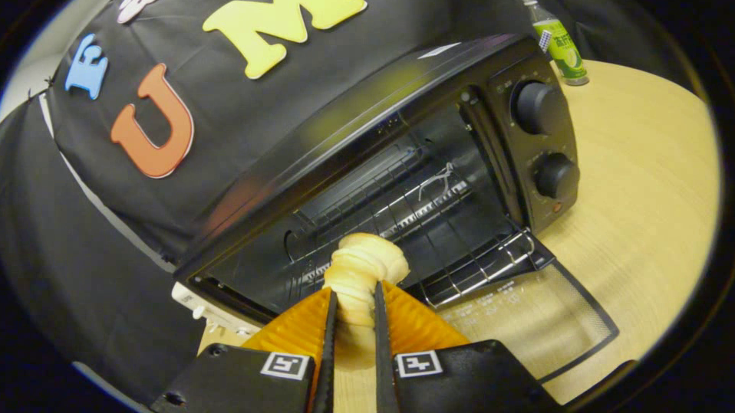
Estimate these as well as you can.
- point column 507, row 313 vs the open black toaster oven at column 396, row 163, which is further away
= open black toaster oven at column 396, row 163
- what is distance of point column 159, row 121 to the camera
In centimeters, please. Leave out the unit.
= 49.3
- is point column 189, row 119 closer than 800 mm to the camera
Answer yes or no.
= yes
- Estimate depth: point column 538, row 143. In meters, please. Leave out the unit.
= 0.127
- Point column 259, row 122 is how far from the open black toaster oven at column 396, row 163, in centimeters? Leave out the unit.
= 37.7
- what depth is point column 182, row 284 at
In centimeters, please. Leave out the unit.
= 14.7
